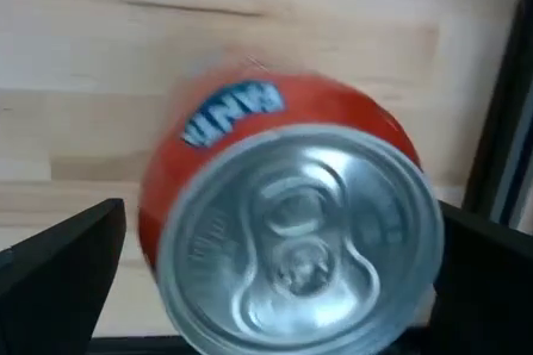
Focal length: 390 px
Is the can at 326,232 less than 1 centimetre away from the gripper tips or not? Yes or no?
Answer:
no
